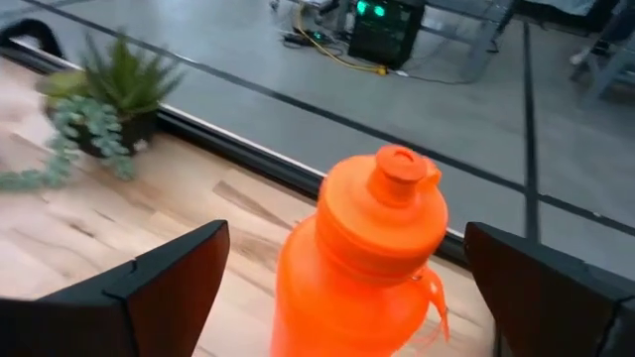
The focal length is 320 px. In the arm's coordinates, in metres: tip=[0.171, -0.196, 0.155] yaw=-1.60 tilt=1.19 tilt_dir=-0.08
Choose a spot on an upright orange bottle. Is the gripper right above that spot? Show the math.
Upright orange bottle: at (362, 254)
Where the gripper would land: (348, 234)
Offset right in the image: about 0.005 m
Offset up in the image: about -0.006 m
Image right, in the arm's axes = (cos(yaw), sin(yaw)) = (cos(-1.60), sin(-1.60)) = (-0.029, -1.000)
Image up, in the arm's axes = (-sin(yaw), cos(yaw)) = (1.000, -0.029)
Move = offset right * image right + offset up * image up = 0.005 * (-0.029, -1.000) + (-0.006) * (1.000, -0.029) = (-0.006, -0.005) m
New position = tip + move = (0.171, -0.196) + (-0.006, -0.005) = (0.165, -0.201) m
Distance to move = sqrt((-0.006)^2 + (-0.005)^2) = 0.008 m
Lined up (within 0.02 m)? 0.008 < 0.02, so yes
